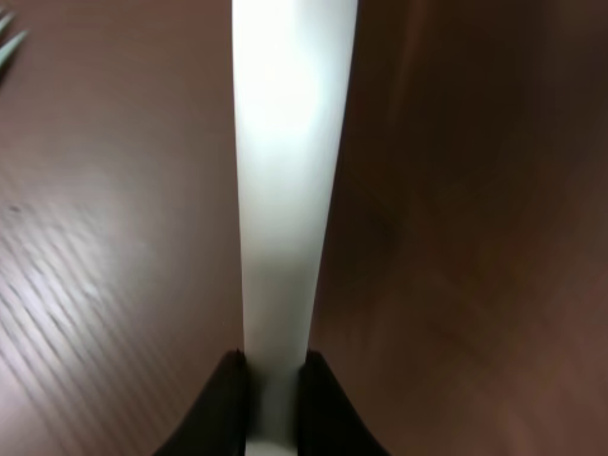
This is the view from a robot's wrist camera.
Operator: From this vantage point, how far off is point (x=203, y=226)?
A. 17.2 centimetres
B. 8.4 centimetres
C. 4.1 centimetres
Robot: A.
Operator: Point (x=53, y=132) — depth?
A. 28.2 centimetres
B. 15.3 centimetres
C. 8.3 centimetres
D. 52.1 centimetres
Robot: B.
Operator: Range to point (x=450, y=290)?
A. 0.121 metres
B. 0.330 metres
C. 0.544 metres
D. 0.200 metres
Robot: D.
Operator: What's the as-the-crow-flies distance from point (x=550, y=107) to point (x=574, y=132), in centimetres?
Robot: 1.7 centimetres
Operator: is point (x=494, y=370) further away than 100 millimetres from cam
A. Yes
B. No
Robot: A.
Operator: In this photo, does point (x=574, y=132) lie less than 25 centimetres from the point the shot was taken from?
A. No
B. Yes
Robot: B.
